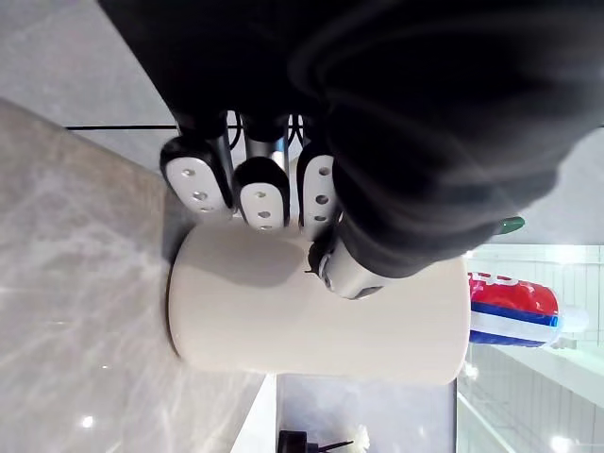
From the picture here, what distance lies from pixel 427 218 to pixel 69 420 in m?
0.09

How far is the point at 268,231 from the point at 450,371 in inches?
3.37

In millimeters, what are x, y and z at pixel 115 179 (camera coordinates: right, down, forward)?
(-55, -16, 81)

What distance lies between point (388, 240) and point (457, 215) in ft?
0.05

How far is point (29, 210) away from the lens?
2.28 inches

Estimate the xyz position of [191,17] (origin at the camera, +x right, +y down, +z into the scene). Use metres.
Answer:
(-0.021, -0.038, 0.050)

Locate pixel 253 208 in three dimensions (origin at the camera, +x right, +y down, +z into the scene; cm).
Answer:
(-2.0, -1.0, 10.3)

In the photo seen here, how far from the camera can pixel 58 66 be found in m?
0.51

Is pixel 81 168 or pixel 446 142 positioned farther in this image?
pixel 81 168

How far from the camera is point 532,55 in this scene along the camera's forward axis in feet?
0.12

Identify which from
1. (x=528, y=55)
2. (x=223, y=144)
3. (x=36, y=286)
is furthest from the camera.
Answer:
(x=223, y=144)

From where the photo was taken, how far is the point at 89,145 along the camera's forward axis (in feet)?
0.23

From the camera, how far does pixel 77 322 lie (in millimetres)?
70

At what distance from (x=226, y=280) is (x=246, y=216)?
2.5cm

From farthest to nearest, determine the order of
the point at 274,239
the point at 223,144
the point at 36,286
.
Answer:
the point at 274,239
the point at 223,144
the point at 36,286

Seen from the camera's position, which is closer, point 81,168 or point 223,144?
point 81,168

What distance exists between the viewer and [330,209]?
98 millimetres

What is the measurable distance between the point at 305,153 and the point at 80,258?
6.4 cm

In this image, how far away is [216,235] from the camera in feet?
0.40

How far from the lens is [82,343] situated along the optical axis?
0.234 ft

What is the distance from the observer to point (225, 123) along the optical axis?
0.300ft

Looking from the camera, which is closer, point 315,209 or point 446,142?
point 446,142
